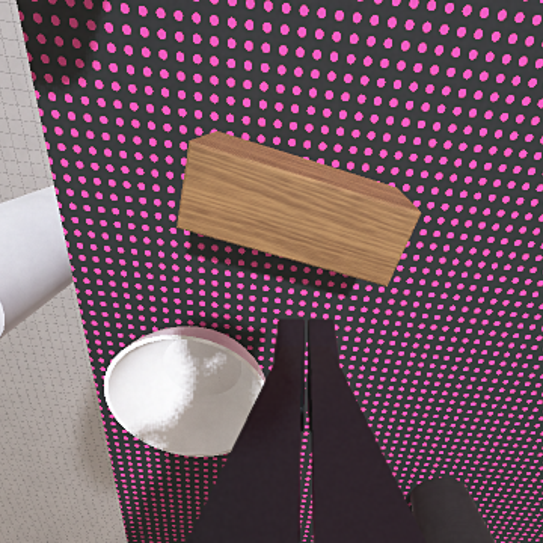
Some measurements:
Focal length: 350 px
Question: Tell me the sideways distance I'd have to cover to line up with the bowl @ (184, 389). Tell me briefly.
Answer: That's 10.1 centimeters left.

Question: Give me the fingertip distance to the block @ (294, 208). Tell me briefly.
Answer: 8.4 centimeters away.

Question: How far does the hand have to reach forward to get level with the bowl @ (184, 389)? Tell me briefly.
Answer: The bowl @ (184, 389): 13.7 centimeters.

Question: What is the depth gap between the gripper fingertips and the point at (362, 113), along the approach direction only? Tell me briefly.
Answer: 13.8 centimeters or so.

